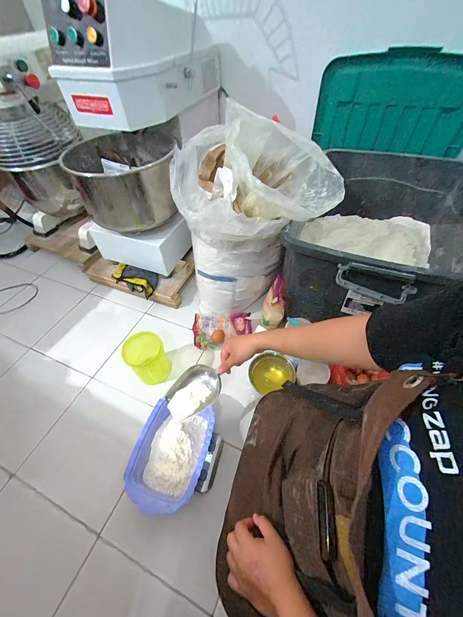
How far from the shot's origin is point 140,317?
3.229ft

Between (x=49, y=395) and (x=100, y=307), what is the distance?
366 millimetres

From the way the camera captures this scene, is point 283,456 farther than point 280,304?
No

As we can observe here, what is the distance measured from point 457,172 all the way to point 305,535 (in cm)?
116.9

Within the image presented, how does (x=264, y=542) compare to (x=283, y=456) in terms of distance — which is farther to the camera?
(x=283, y=456)

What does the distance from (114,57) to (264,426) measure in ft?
3.525

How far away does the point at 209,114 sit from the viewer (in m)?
0.927

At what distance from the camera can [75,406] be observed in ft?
2.570

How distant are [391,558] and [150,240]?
93.8cm

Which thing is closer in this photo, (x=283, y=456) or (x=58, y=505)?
(x=283, y=456)

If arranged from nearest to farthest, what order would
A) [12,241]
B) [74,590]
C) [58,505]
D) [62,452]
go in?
[74,590] < [58,505] < [62,452] < [12,241]

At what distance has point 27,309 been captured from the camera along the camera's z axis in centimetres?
104.7

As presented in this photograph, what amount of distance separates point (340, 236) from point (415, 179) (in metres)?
0.335

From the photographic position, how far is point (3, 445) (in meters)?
0.731

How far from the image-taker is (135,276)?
101.5 cm

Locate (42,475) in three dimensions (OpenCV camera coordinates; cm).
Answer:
(-49.8, 43.9, 67.4)

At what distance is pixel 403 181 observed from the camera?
970mm

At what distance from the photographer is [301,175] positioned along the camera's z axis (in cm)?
67.6

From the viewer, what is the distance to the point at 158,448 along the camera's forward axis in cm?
66.7

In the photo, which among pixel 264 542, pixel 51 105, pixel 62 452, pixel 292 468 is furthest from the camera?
pixel 51 105

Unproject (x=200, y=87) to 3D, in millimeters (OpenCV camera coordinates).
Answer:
(-96, -694, 803)

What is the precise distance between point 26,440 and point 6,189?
122.6cm

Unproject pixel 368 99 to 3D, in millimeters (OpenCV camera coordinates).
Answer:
(502, -763, 936)
